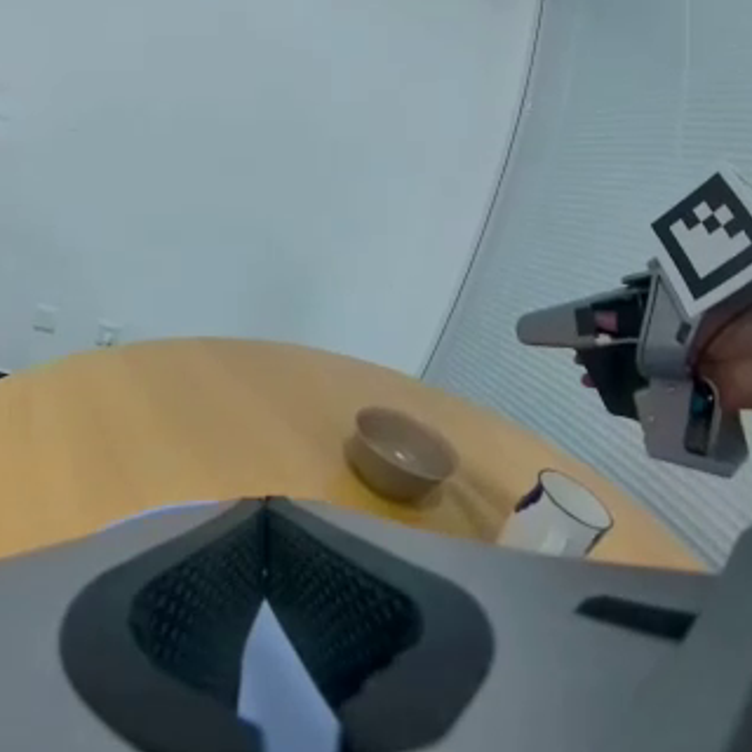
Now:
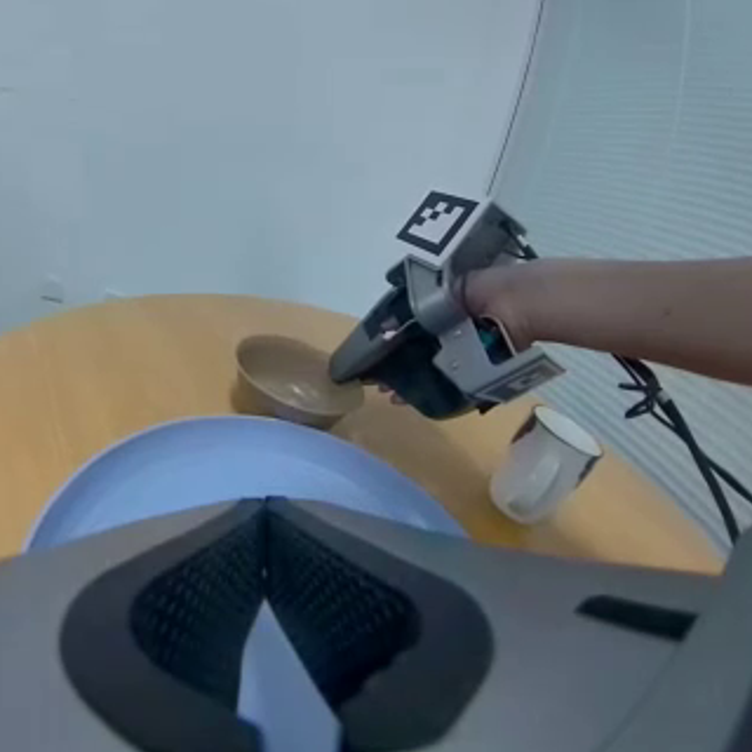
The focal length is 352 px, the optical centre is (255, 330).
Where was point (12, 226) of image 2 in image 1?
[6, 255]
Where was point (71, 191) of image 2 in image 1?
[66, 221]
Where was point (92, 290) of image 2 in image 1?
[86, 321]
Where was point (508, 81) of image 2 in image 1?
[506, 107]
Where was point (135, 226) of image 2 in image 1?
[129, 257]
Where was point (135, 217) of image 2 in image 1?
[129, 248]
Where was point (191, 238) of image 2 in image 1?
[186, 270]
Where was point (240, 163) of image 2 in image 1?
[236, 194]
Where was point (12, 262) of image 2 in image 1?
[6, 291]
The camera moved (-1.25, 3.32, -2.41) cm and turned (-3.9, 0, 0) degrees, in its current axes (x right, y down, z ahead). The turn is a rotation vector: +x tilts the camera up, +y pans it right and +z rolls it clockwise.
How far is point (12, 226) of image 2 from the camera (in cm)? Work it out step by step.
In image 1: (6, 255)
Lens distortion: too large to triangulate
Depth by eye: about 109.4 cm
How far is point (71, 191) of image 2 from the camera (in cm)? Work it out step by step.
In image 1: (66, 221)
Lens distortion: too large to triangulate
Depth by eye: about 108.3 cm
